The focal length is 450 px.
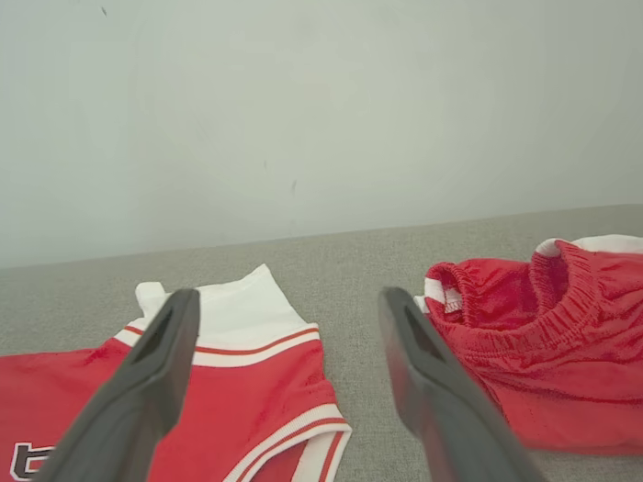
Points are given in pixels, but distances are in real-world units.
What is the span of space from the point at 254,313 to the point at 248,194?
0.294 m

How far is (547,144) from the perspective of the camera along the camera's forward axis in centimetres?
56.1

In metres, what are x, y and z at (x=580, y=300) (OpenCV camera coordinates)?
(0.129, 0.030, 0.230)

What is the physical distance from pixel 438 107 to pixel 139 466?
54.1cm

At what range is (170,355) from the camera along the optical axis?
8.4 cm

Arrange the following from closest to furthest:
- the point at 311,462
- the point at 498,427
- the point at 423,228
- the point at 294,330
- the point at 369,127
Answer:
the point at 498,427 → the point at 311,462 → the point at 294,330 → the point at 423,228 → the point at 369,127

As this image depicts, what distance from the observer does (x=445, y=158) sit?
0.575 m

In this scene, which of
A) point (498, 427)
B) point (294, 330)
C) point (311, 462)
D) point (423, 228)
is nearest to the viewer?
point (498, 427)

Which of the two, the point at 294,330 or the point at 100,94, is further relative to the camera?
the point at 100,94

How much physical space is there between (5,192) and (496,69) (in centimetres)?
66.7

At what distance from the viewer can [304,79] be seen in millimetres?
536

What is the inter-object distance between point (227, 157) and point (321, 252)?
0.230 meters

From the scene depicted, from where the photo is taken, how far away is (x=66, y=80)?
546 millimetres

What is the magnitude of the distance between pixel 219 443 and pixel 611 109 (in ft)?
1.826

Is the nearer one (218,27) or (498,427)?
(498,427)

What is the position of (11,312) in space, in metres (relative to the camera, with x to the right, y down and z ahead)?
(-0.289, 0.067, 0.405)

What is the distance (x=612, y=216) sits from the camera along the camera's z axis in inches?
17.92

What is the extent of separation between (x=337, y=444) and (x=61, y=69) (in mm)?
545

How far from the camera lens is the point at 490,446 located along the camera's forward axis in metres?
0.068

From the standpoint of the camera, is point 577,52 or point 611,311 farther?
point 577,52

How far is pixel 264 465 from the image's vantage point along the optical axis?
238 millimetres

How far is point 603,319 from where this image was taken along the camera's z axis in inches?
9.45

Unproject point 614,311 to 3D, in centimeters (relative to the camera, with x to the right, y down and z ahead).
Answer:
(15.3, 3.7, 24.0)
